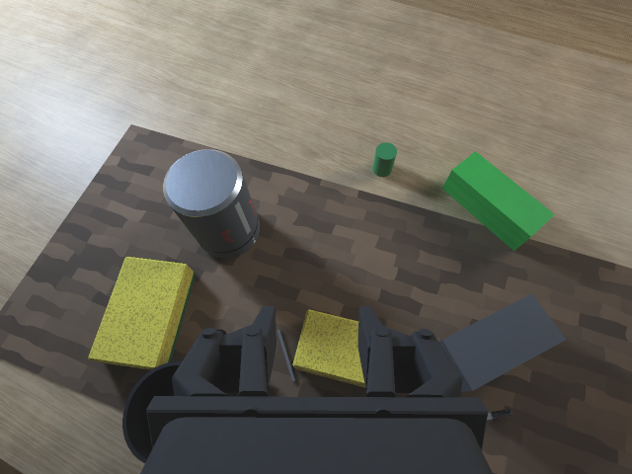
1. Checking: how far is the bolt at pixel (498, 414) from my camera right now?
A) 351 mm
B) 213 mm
A
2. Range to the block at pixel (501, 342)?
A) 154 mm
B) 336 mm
B
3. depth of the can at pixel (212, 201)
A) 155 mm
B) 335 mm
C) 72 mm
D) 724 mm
B
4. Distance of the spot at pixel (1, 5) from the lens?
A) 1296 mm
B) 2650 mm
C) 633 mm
C
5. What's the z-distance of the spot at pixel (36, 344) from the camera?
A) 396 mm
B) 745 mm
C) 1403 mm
A
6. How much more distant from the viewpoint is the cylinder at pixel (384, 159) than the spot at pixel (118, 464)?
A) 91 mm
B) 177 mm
A
